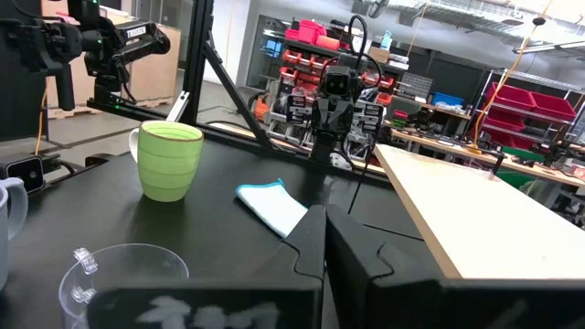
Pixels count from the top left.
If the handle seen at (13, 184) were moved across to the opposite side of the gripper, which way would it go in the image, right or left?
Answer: right
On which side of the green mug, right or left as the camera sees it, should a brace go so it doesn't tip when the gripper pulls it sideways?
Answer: right
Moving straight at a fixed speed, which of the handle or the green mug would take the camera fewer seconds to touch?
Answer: the handle
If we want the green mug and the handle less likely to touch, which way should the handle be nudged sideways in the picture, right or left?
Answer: left
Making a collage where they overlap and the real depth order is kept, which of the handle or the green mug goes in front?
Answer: the handle
